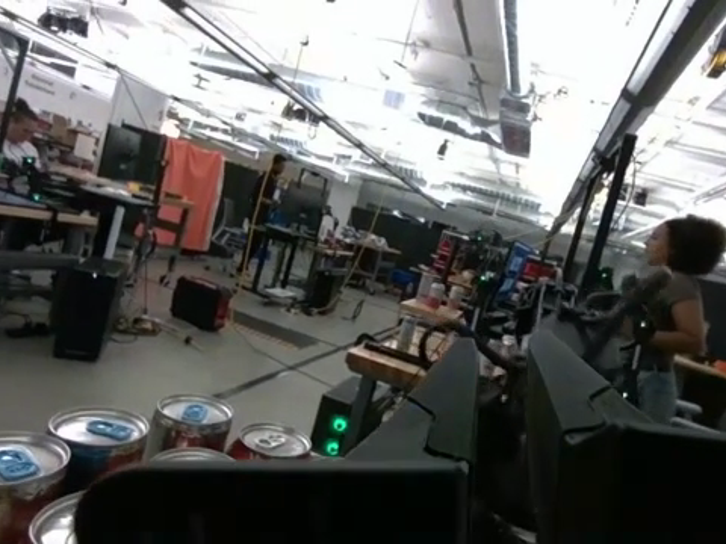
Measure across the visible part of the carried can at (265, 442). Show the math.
Actual size ≈ 5.6 cm
Endpoints: (235, 442), (310, 442)
Size in pixels = 310 - 235 = 75 px
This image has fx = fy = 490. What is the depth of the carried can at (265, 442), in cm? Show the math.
Distance = focal length * actual size / size in pixels = 490 * 5.6 / 75 = 36.6 cm
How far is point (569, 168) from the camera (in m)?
5.560
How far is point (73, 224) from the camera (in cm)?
333.0
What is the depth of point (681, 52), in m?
2.041
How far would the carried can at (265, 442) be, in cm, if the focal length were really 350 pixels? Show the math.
Distance = focal length * actual size / size in pixels = 350 * 5.6 / 75 = 26.1 cm
